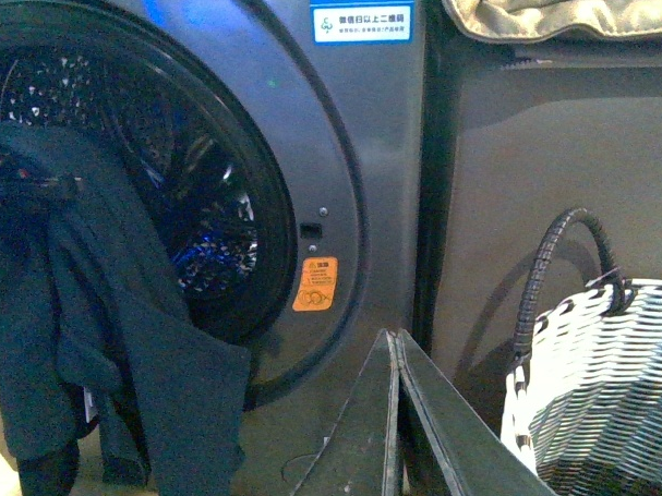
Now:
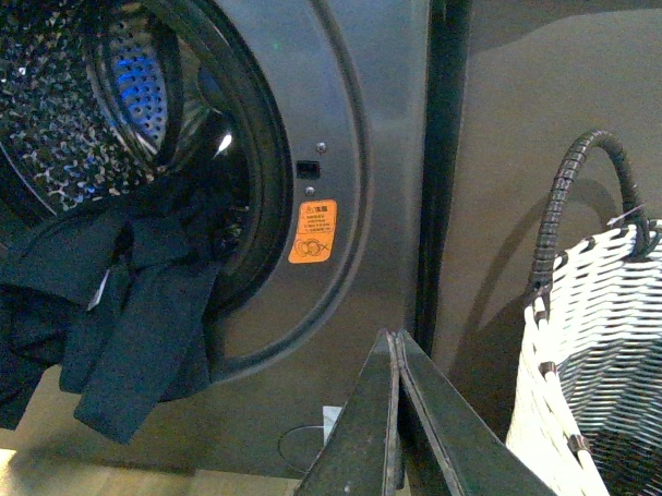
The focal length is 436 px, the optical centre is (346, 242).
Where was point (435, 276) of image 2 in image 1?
[429, 321]
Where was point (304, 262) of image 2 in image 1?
[307, 310]
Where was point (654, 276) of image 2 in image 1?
[631, 327]
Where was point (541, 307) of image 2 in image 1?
[521, 377]
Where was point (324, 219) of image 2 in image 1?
[326, 273]
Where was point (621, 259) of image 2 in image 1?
[599, 315]
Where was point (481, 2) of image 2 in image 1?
[471, 87]
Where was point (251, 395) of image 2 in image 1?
[256, 425]
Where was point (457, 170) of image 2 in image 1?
[449, 230]
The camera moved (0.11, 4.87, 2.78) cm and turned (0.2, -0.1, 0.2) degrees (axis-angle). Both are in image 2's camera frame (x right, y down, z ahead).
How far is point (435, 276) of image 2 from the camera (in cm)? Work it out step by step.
Match in image 1: (429, 321)
Lens distortion: small
Without the rotation = (429, 321) rotated by (-0.2, 0.1, -0.2) degrees = (430, 322)
Disparity in y = 322 - 276 = 46 px
Pixels from centre = 322 - 242 = 80 px
Depth = (focal length * move down - pixels from centre * move ahead) / disparity = (436 * 4.87 - 80 * 2.78) / 46 = (2123.32 - 222.4) / 46 = 1900.92 / 46 = 41.3 cm
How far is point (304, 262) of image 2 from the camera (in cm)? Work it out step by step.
Match in image 1: (307, 310)
Lens distortion: small
Without the rotation = (307, 310) rotated by (-0.2, 0.1, -0.2) degrees = (308, 312)
Disparity in y = 312 - 262 = 50 px
Pixels from centre = 312 - 242 = 70 px
Depth = (focal length * move down - pixels from centre * move ahead) / disparity = (436 * 4.87 - 70 * 2.78) / 50 = (2123.32 - 194.6) / 50 = 1928.72 / 50 = 38.6 cm
